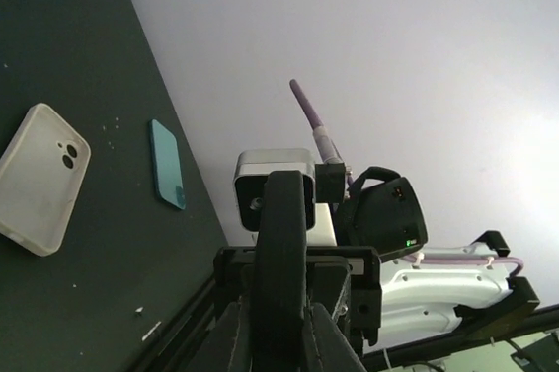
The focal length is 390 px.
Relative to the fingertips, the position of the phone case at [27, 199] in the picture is higher.
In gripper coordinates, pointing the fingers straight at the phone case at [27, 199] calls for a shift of 22 cm left and 8 cm down.
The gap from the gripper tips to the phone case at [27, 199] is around 32 cm.
